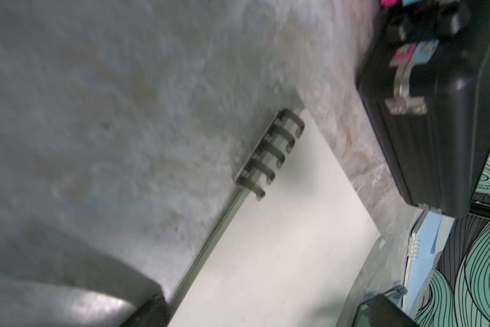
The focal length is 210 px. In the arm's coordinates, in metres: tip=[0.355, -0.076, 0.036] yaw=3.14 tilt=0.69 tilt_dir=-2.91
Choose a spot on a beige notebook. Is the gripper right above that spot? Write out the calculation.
Beige notebook: pixel (259, 308)
Spot straight below the gripper: (234, 266)
Error right in the image ≈ 0.015 m
Error up in the image ≈ -0.039 m
Image right, in the arm's axes = (cos(yaw), sin(yaw)) = (cos(3.14), sin(3.14)) = (-1.000, 0.002)
Image up, in the arm's axes = (-sin(yaw), cos(yaw)) = (-0.002, -1.000)
Move = error right × image right + error up × image up = 0.015 × (-1.000, 0.002) + (-0.039) × (-0.002, -1.000) = (-0.015, 0.039) m
Target = tip + move = (0.355, -0.076) + (-0.015, 0.039) = (0.340, -0.037) m
Distance to move = √((-0.015)² + 0.039²) = 0.042 m
Lined up (within 0.02 m)? 0.042 ≥ 0.02, so no
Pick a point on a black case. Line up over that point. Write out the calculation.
Black case: pixel (435, 131)
Spot straight below the gripper: (234, 266)
Error right in the image ≈ 0.132 m
Error up in the image ≈ 0.065 m
Image right, in the arm's axes = (cos(yaw), sin(yaw)) = (cos(3.14), sin(3.14)) = (-1.000, 0.002)
Image up, in the arm's axes = (-sin(yaw), cos(yaw)) = (-0.002, -1.000)
Move = error right × image right + error up × image up = 0.132 × (-1.000, 0.002) + 0.065 × (-0.002, -1.000) = (-0.132, -0.065) m
Target = tip + move = (0.355, -0.076) + (-0.132, -0.065) = (0.223, -0.141) m
Distance to move = √((-0.132)² + (-0.065)²) = 0.147 m
Lined up before the move (within 0.02 m)? 0.147 ≥ 0.02, so no
